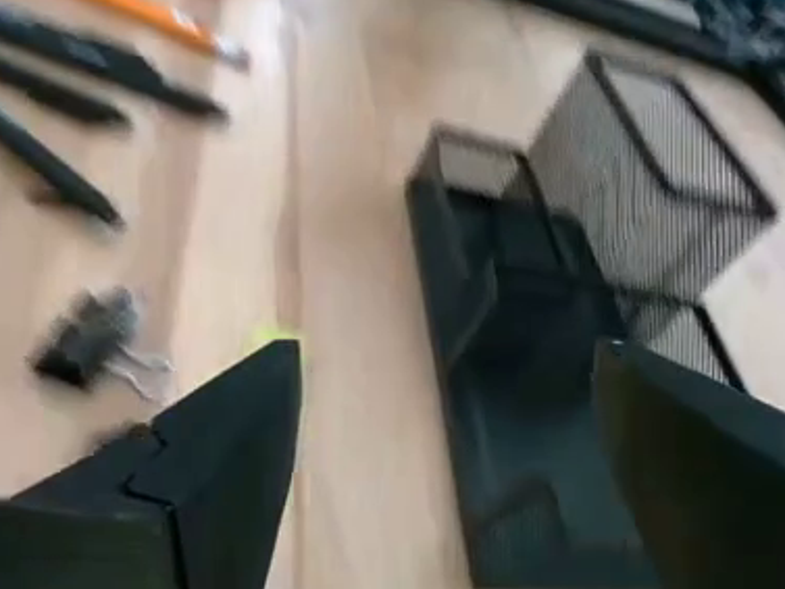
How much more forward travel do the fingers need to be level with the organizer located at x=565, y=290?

About 148 mm

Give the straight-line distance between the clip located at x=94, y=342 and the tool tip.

About 145 mm

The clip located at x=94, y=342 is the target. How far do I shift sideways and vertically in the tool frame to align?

Left by 101 mm, down by 47 mm

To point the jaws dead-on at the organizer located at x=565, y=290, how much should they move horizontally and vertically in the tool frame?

Right by 62 mm, down by 52 mm

